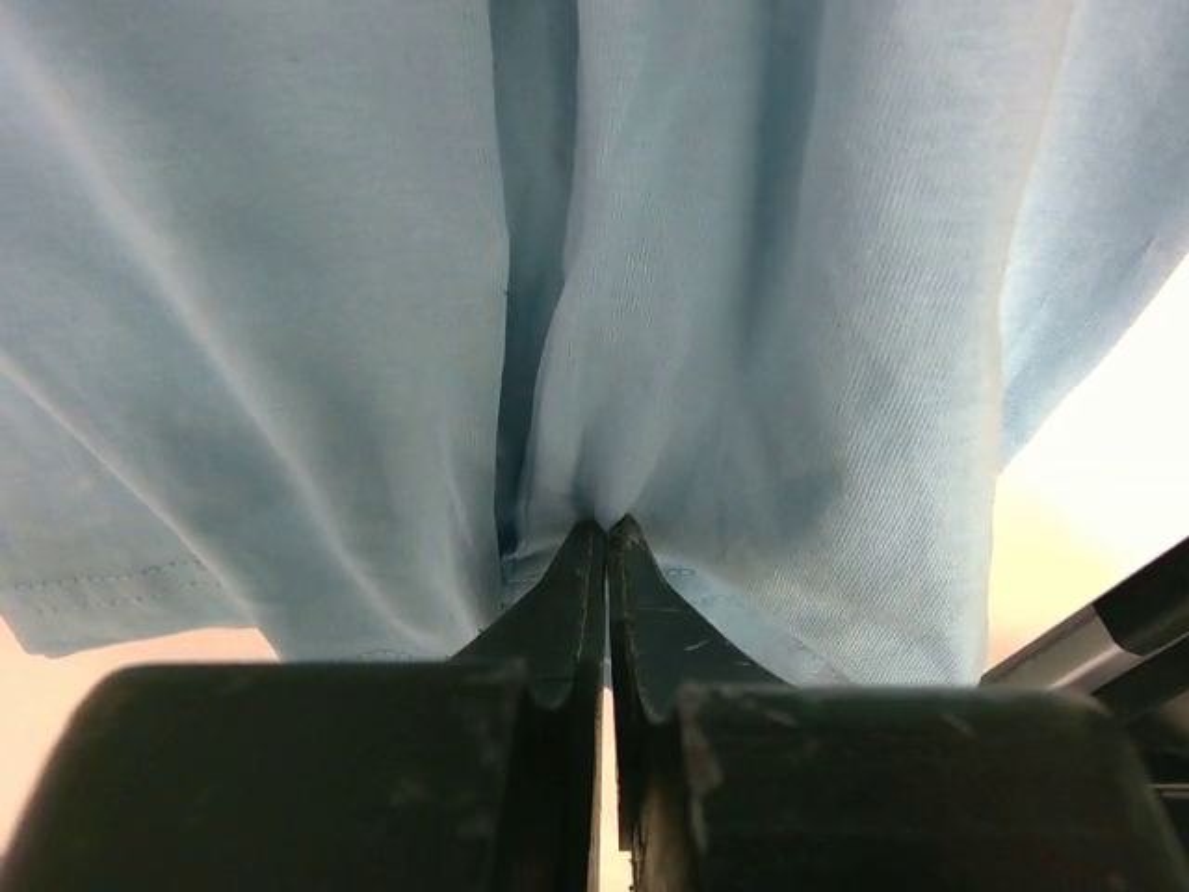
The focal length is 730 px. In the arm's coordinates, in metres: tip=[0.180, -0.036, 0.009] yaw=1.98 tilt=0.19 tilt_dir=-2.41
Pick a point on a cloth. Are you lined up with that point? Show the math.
Cloth: pixel (781, 279)
Where the gripper would land: (609, 528)
Gap right in the image ≈ 0.028 m
Gap up in the image ≈ 0.058 m
Image right, in the arm's axes = (cos(yaw), sin(yaw)) = (cos(1.98), sin(1.98)) = (-0.398, 0.917)
Image up, in the arm's axes = (-sin(yaw), cos(yaw)) = (-0.917, -0.398)
Move = gap right × image right + gap up × image up = 0.028 × (-0.398, 0.917) + 0.058 × (-0.917, -0.398) = (-0.064, 0.003) m
New position = tip + move = (0.180, -0.036) + (-0.064, 0.003) = (0.116, -0.033) m
Length of the move = √((-0.064)² + 0.003²) = 0.064 m
Lined up (within 0.02 m)? 0.064 ≥ 0.02, so no
